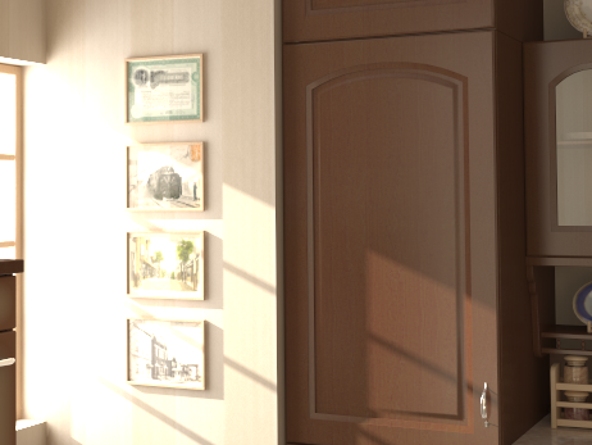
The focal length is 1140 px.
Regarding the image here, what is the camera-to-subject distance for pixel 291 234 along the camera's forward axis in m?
3.19

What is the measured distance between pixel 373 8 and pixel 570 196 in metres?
0.75

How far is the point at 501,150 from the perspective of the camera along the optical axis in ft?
9.82

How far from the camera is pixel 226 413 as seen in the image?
3249mm

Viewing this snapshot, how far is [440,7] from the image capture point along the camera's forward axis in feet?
9.84

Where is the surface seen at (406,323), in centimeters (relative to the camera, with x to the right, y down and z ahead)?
(29, 27, 307)

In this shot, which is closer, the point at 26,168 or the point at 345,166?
the point at 345,166

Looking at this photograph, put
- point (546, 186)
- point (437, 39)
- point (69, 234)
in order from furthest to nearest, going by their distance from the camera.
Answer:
point (69, 234), point (546, 186), point (437, 39)

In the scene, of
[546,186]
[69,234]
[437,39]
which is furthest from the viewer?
[69,234]

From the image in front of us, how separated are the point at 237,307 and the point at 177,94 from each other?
64 centimetres

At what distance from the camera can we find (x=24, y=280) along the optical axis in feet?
11.6

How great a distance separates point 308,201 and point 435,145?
393mm

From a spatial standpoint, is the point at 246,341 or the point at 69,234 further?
the point at 69,234

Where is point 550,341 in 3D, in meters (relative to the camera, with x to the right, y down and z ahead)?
(0.75, 0.35, 3.43)

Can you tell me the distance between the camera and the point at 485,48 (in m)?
2.95

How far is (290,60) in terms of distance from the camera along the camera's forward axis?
3177 millimetres

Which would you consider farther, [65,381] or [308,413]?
[65,381]

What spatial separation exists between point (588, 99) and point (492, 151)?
0.39 m

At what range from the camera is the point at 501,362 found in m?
2.98

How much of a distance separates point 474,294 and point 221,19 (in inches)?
41.2

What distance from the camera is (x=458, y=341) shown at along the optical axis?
301 centimetres

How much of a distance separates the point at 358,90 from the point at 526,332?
2.70 feet

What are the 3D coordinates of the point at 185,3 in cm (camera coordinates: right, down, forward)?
(-32, -64, 327)
